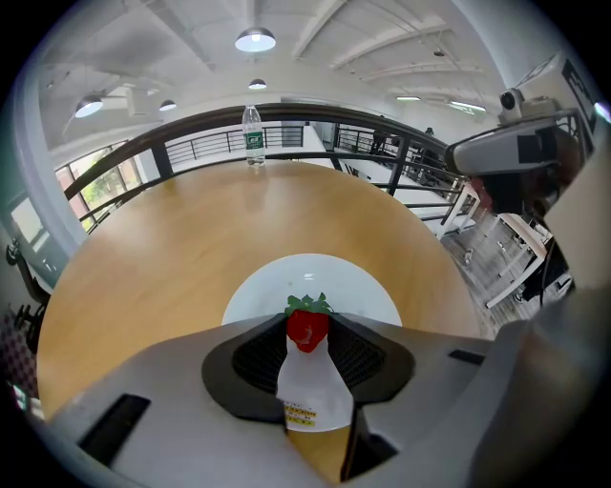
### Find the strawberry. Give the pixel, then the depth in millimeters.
column 307, row 329, 91 mm

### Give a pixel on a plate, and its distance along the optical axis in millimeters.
column 278, row 287, 135 mm

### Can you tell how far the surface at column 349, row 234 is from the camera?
Roughly 205 mm.

